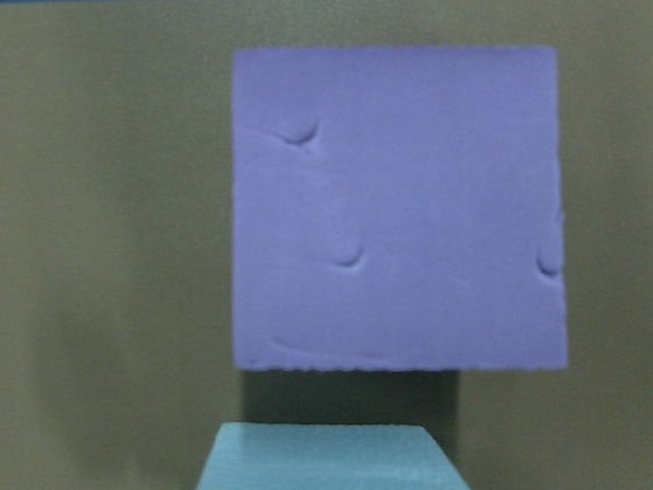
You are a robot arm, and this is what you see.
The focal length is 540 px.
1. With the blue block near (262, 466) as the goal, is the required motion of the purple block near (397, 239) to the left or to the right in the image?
Left
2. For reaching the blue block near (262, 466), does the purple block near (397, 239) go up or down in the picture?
Down
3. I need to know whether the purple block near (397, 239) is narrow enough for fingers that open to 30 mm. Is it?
No
